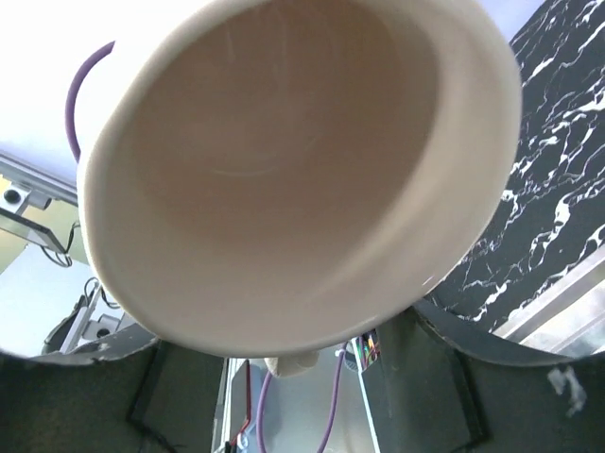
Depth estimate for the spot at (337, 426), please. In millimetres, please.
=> Depth: 518 mm.
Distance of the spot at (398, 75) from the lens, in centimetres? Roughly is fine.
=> The depth is 10 cm.
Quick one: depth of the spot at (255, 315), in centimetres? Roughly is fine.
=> Estimated at 10 cm.
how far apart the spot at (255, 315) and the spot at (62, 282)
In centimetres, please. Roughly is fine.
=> Somewhere around 243 cm.
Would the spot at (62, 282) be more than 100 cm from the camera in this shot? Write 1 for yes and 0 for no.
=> 1
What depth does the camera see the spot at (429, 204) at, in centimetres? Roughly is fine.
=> It's 10 cm away.
